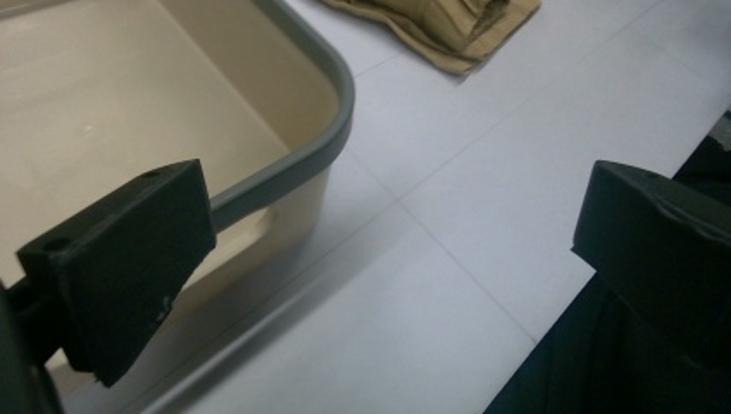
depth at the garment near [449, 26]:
27.4 centimetres
